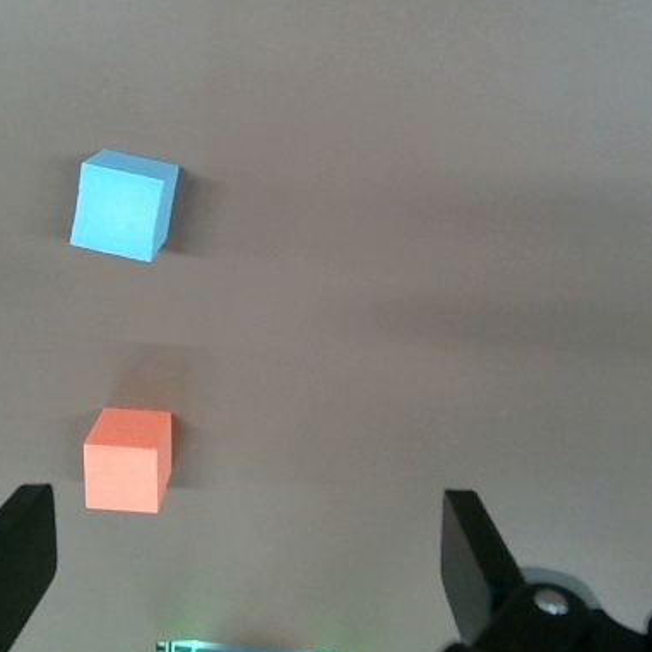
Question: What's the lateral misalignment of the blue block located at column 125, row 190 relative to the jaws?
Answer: 10.8 cm left

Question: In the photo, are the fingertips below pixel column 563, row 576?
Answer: no

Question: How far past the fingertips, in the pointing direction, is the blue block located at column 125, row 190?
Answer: approx. 31.3 cm

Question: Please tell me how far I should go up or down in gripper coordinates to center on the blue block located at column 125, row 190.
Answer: 7.5 cm up

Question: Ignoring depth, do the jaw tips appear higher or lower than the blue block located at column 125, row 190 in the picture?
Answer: lower

